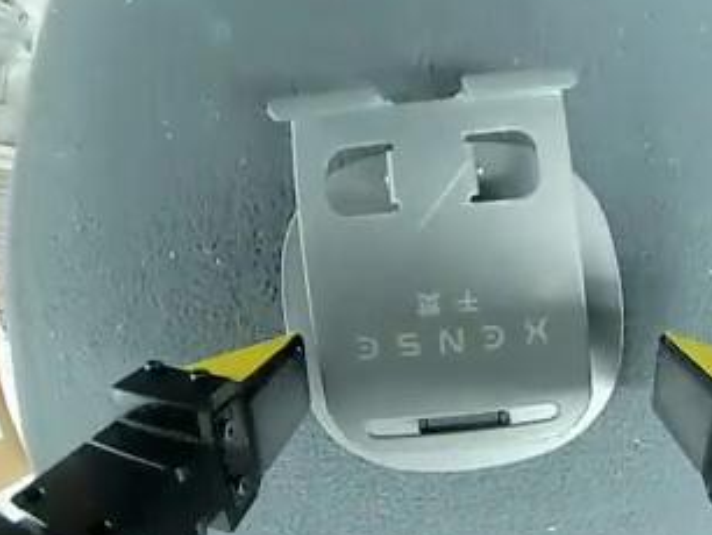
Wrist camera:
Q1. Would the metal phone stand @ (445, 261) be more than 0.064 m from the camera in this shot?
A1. Yes.

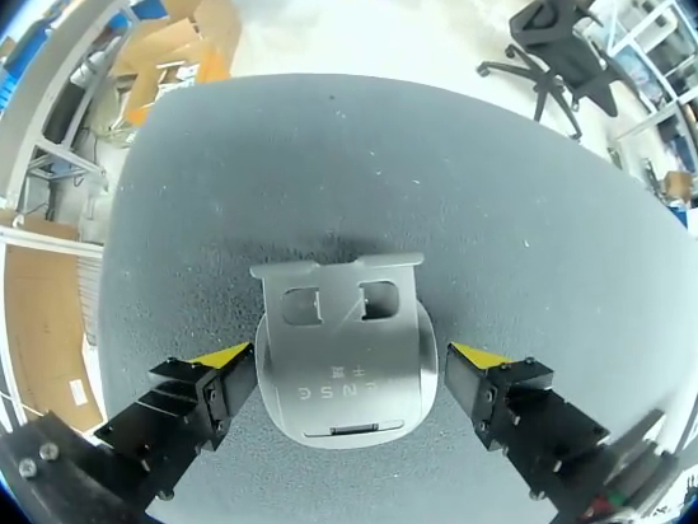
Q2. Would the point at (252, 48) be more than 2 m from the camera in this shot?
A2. No.

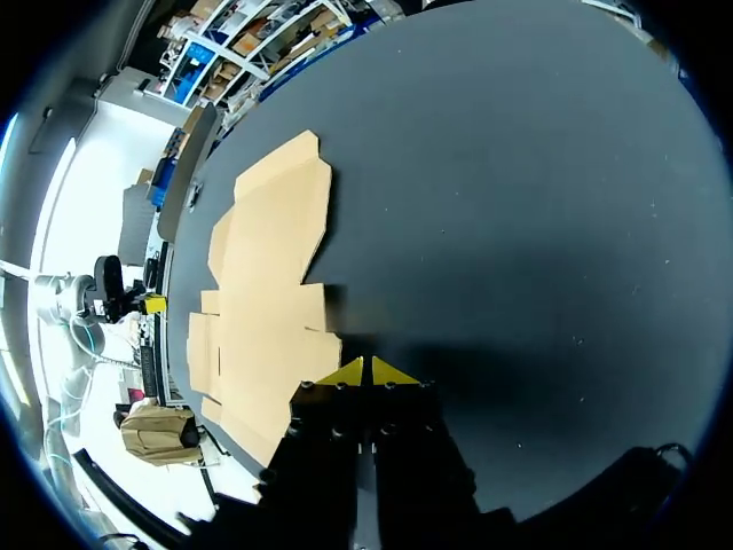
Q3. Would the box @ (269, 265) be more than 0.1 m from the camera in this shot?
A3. Yes.

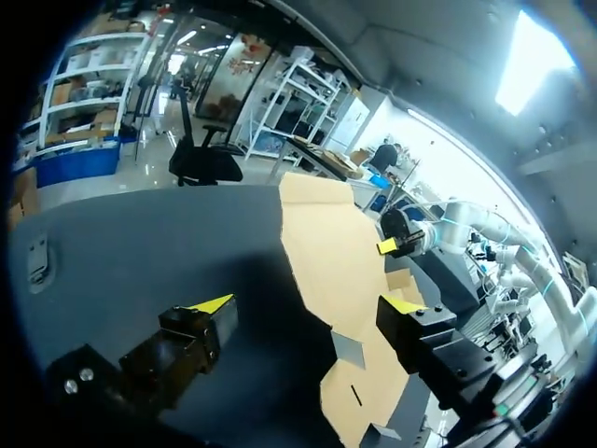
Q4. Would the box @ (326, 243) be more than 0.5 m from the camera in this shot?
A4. No.

